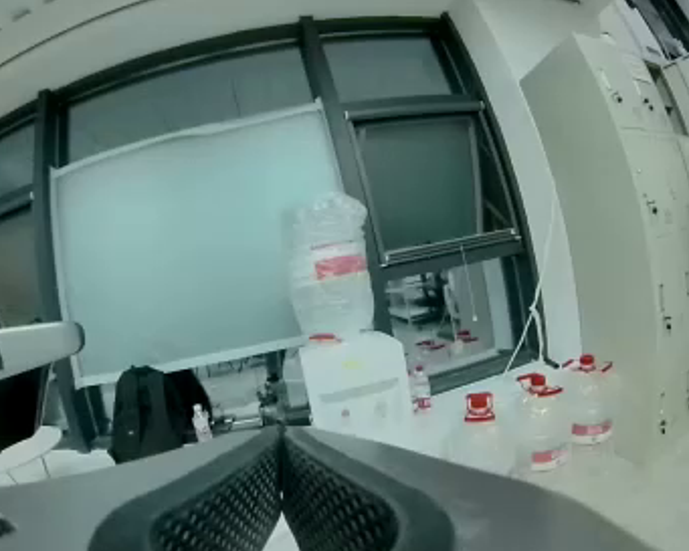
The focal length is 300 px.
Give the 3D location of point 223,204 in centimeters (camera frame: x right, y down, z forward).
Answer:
(-62.8, -37.7, 149.1)

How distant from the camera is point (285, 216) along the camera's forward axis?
0.98m

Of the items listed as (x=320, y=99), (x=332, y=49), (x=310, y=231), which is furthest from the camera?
(x=332, y=49)

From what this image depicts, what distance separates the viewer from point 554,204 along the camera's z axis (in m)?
1.46

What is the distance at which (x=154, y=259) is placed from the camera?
141.4cm

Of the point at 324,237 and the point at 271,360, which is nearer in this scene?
the point at 324,237

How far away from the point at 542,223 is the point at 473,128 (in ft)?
2.38

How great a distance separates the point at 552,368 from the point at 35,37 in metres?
3.44

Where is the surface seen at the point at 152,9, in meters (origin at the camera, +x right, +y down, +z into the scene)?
(-0.956, -1.462, 1.105)

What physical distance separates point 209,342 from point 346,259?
0.96 metres

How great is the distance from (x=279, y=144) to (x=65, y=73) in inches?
59.46

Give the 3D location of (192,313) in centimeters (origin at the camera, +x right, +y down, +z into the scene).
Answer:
(-78.1, 20.6, 145.1)

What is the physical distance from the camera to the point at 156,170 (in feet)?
4.68

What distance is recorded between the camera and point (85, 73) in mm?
1282

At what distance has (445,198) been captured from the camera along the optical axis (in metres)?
1.82

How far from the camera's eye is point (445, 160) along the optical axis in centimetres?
180.5

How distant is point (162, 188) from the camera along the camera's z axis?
143.1 cm

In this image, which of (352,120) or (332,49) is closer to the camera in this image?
(352,120)

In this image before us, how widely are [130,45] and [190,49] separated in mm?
377

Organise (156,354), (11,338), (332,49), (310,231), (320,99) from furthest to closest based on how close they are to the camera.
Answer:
(332,49) → (320,99) → (156,354) → (310,231) → (11,338)

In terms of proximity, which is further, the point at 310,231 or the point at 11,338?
the point at 310,231

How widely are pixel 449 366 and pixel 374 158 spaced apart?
1315mm

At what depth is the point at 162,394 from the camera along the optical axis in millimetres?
1211
